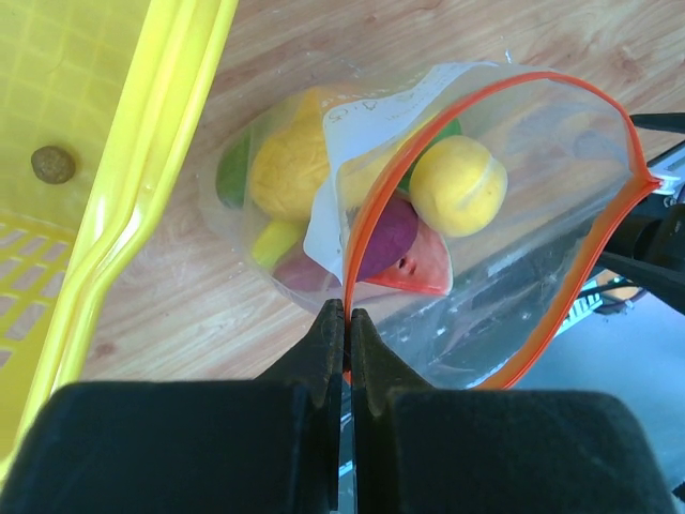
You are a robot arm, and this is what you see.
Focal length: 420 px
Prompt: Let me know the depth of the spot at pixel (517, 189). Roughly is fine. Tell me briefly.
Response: 25 centimeters from the camera.

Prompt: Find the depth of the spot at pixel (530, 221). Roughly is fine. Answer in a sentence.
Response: I'd say 24 centimeters.

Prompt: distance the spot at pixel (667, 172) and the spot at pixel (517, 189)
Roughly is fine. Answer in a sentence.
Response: It's about 38 centimeters.

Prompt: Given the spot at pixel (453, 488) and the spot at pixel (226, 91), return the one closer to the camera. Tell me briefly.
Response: the spot at pixel (453, 488)

